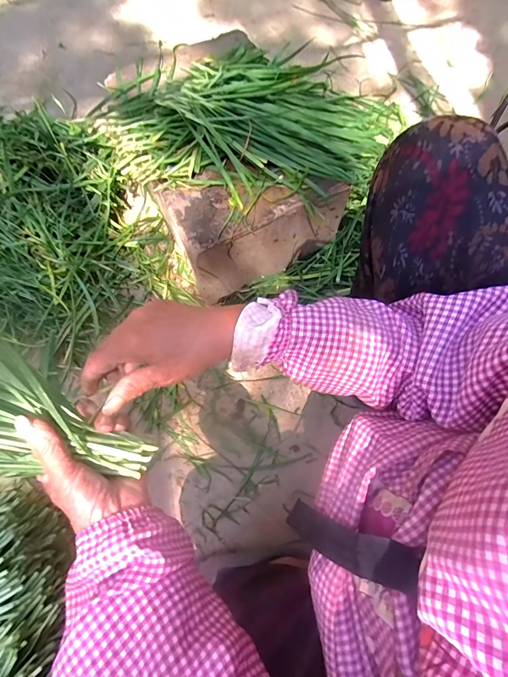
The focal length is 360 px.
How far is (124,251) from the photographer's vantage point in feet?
2.526

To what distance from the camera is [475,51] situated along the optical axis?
100.3cm

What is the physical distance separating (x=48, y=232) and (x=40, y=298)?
0.141 metres

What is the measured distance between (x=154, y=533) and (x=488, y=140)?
431 mm

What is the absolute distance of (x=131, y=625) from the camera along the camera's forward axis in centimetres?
24.2

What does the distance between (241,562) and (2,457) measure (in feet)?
1.433

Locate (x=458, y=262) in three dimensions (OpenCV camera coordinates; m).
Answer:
(0.191, -0.071, 0.335)

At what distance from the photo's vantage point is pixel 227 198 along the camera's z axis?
574 millimetres

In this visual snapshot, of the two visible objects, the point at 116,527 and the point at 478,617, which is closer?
the point at 478,617

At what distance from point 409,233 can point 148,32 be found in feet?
3.455

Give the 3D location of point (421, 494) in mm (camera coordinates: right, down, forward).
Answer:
(114, 106, 245)

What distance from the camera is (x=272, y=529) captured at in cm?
61.3

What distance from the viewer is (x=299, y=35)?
3.224 ft

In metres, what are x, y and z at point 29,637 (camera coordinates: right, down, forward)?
(-0.264, 0.352, 0.424)

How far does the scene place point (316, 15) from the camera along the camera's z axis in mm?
1012

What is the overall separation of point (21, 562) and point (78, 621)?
322 mm

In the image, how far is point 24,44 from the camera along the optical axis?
0.956 metres

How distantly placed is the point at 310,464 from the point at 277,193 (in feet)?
1.538

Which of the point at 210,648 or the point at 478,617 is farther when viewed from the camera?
the point at 210,648

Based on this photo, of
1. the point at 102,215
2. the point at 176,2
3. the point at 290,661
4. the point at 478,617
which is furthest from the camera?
the point at 176,2

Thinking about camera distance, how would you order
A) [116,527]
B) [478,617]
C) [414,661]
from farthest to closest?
1. [116,527]
2. [414,661]
3. [478,617]

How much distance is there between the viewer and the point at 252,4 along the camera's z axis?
1.008 m

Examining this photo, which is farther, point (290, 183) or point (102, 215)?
point (102, 215)
